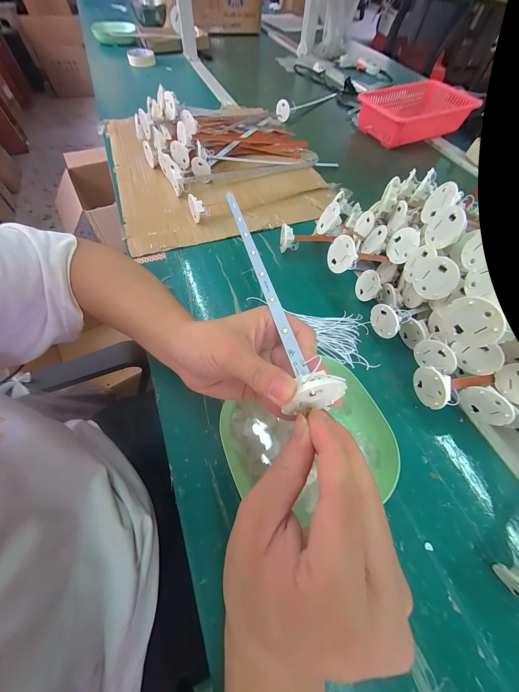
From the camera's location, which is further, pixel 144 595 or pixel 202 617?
pixel 144 595

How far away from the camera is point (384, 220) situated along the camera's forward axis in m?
0.30

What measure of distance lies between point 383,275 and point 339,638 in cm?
34.2

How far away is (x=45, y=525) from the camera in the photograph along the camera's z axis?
221 millimetres

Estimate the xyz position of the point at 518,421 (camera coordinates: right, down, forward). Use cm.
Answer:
(23.7, 6.9, 21.3)

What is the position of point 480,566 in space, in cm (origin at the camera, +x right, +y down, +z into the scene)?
(18.0, 17.9, 19.0)

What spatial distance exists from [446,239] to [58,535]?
0.48 meters

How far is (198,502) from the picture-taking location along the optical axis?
20.4 cm

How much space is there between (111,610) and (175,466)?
0.20 m

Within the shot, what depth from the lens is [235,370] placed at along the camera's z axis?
14.5 cm

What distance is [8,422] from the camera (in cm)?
21.2

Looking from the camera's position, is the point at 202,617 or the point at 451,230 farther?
the point at 451,230

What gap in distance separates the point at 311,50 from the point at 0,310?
1363 mm

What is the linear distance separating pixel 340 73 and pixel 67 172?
1553 millimetres

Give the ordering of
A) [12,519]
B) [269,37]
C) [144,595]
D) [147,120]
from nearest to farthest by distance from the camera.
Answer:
[12,519], [144,595], [147,120], [269,37]

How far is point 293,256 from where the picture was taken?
360mm

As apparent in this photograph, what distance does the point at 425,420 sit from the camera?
0.24m

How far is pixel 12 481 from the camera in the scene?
20.4 centimetres

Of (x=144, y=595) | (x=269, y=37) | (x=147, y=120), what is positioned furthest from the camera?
(x=269, y=37)

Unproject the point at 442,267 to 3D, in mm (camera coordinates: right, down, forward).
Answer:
(168, -72, 215)

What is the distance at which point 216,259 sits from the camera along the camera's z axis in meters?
0.34

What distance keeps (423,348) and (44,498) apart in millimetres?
407

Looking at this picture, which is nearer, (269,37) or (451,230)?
(451,230)
